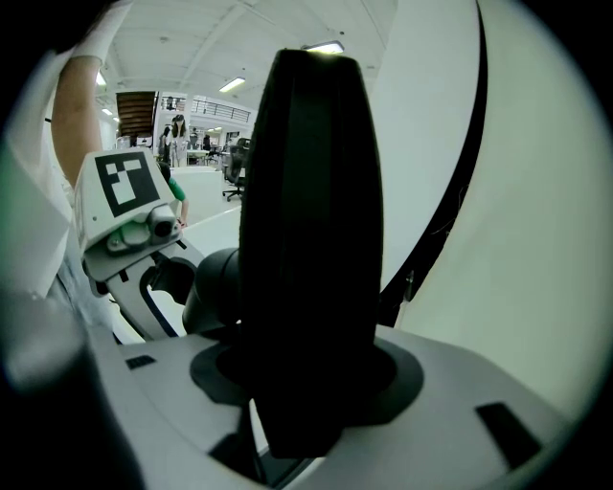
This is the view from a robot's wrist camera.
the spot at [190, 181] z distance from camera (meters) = 1.60
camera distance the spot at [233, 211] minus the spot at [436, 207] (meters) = 0.64
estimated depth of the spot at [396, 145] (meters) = 0.23
